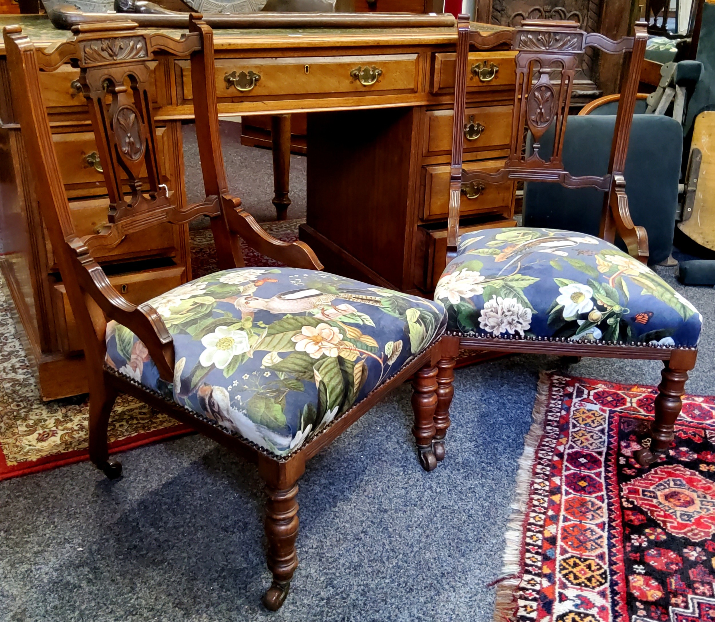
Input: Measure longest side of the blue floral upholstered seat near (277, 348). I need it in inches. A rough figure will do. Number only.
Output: 22
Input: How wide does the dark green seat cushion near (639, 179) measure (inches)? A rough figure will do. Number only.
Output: 16
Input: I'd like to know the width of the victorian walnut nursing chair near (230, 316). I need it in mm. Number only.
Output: 426
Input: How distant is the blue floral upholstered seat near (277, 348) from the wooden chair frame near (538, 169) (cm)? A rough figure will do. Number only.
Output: 85
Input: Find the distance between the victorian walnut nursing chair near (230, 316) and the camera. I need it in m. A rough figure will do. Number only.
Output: 1.86
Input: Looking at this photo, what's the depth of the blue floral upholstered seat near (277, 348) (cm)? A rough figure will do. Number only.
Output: 179
